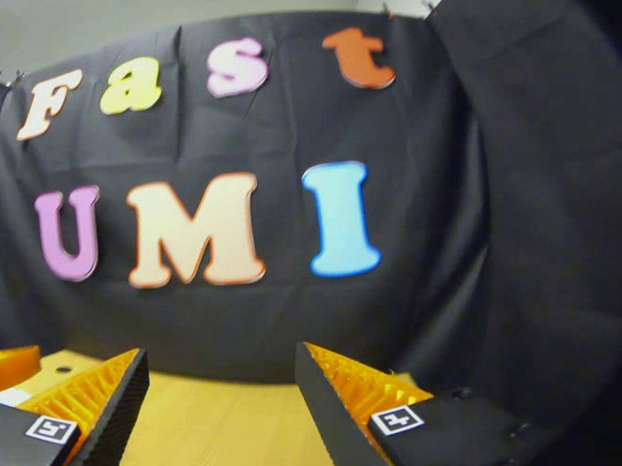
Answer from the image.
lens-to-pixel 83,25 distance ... 45.2in
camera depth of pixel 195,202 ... 28.5in
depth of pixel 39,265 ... 25.4in
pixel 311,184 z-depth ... 30.0in
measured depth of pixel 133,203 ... 27.6in
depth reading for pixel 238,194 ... 29.1in
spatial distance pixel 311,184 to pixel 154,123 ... 19.9in
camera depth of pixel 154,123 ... 29.2in
